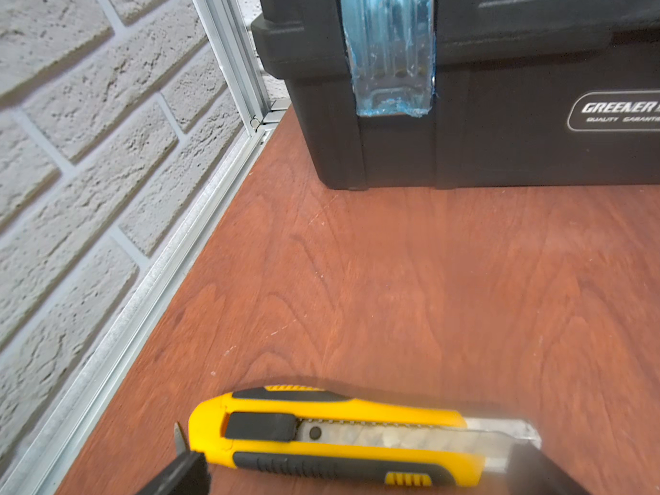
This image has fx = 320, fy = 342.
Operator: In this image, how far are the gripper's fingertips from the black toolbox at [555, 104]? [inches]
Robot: 8 inches
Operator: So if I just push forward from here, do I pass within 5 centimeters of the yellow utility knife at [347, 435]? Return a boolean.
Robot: True
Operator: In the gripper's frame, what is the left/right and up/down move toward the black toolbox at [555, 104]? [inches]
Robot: 4 inches to the right, then 3 inches up
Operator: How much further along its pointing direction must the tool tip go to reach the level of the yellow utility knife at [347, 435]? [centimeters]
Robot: 3 centimeters
